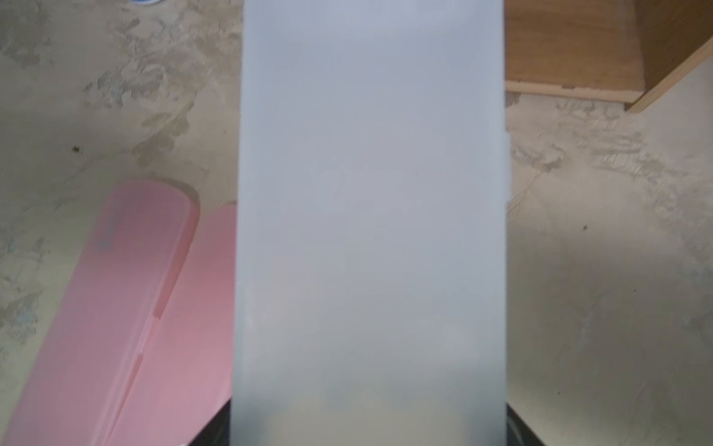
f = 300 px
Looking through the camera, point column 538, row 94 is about 27.4 cm away.
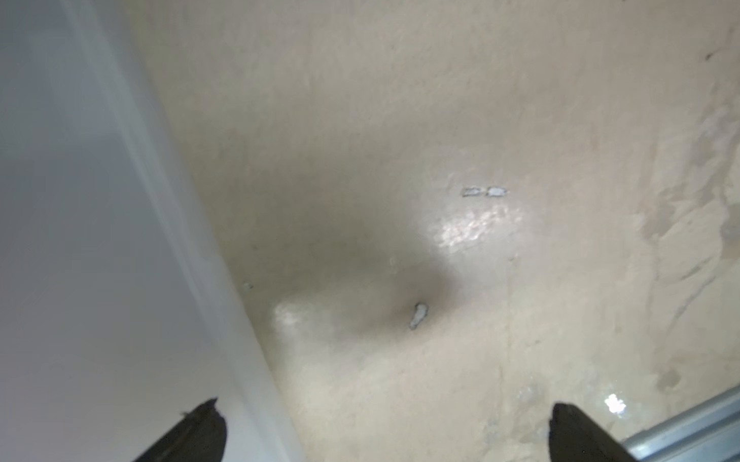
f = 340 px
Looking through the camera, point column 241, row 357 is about 11.9 cm away.
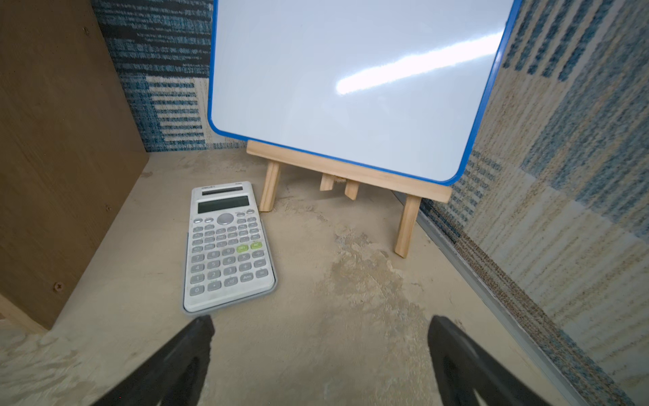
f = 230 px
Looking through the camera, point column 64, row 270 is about 19.6 cm away.
